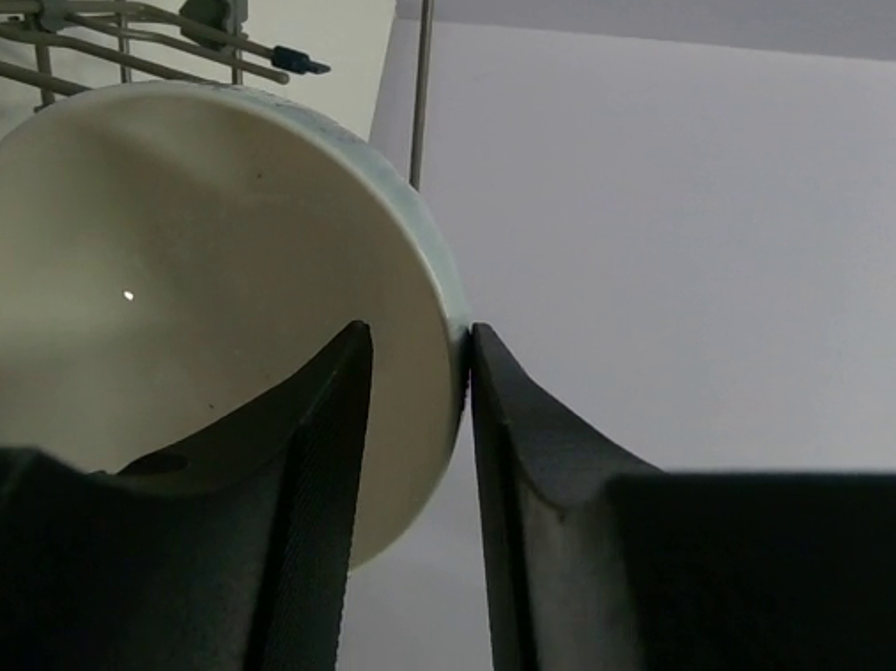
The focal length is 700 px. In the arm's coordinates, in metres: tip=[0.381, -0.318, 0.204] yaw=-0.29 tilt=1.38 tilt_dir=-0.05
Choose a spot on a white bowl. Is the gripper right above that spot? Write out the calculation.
White bowl: at (169, 241)
Spot straight below the gripper: (52, 278)
Offset right in the picture: about 0.019 m
Offset up in the picture: about 0.000 m
Picture right, in the arm's axes = (cos(yaw), sin(yaw)) = (cos(-0.29), sin(-0.29)) = (0.958, -0.286)
Picture up, in the arm's axes = (-sin(yaw), cos(yaw)) = (0.286, 0.958)
Move = offset right * picture right + offset up * picture up = 0.019 * (0.958, -0.286) + 0.000 * (0.286, 0.958) = (0.018, -0.005) m
Goal = tip + move = (0.381, -0.318) + (0.018, -0.005) = (0.399, -0.323) m
Length of the move = sqrt(0.018^2 + (-0.005)^2) = 0.019 m
Lined up (within 0.02 m)? 0.019 < 0.02, so yes
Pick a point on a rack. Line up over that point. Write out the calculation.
Rack: at (43, 16)
Spot straight below the gripper: (52, 278)
Offset right in the picture: about 0.090 m
Offset up in the picture: about 0.029 m
Picture right, in the arm's axes = (cos(yaw), sin(yaw)) = (cos(-0.29), sin(-0.29)) = (0.958, -0.286)
Picture up, in the arm's axes = (-sin(yaw), cos(yaw)) = (0.286, 0.958)
Move = offset right * picture right + offset up * picture up = 0.090 * (0.958, -0.286) + 0.029 * (0.286, 0.958) = (0.095, 0.002) m
Goal = tip + move = (0.381, -0.318) + (0.095, 0.002) = (0.476, -0.316) m
Length of the move = sqrt(0.095^2 + 0.002^2) = 0.095 m
Lined up already (within 0.02 m)? 0.095 >= 0.02, so no
